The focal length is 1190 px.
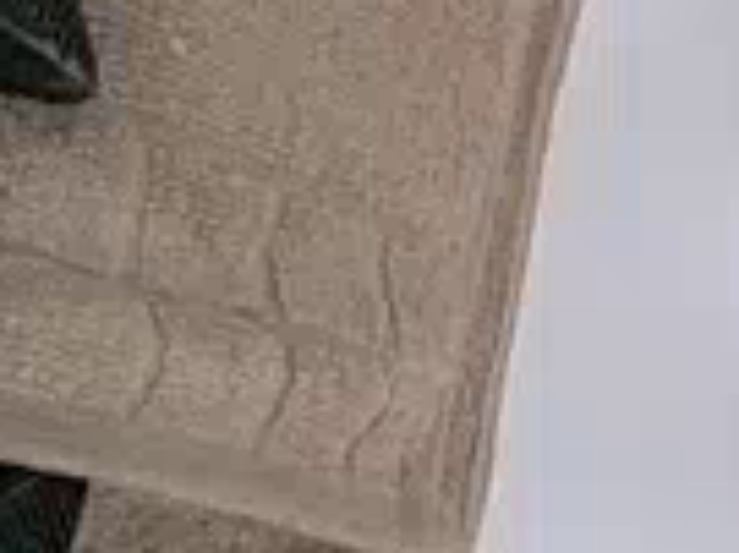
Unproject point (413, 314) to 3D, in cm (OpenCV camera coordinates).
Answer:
(1.1, 0.9, 26.9)

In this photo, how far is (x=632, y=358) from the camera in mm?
344

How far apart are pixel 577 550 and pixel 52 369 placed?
0.595 feet

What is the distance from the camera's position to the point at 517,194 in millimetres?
286

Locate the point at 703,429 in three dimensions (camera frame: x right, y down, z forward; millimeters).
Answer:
(108, 50, 374)

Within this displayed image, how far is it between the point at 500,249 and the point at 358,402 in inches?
2.19

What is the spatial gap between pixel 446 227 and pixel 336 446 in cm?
5.7

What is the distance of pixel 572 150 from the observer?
317 mm

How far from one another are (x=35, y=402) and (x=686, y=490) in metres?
0.23

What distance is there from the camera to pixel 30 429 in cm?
20.0

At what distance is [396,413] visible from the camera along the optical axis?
10.44 inches

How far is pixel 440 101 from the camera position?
0.27 m

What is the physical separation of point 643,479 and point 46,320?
21.0 cm

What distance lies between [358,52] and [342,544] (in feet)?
0.35

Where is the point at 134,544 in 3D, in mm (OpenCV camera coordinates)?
(-44, 51, 235)

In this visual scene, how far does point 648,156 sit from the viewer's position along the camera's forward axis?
1.121 ft

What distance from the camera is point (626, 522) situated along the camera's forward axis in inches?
13.75

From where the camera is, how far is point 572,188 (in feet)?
1.05
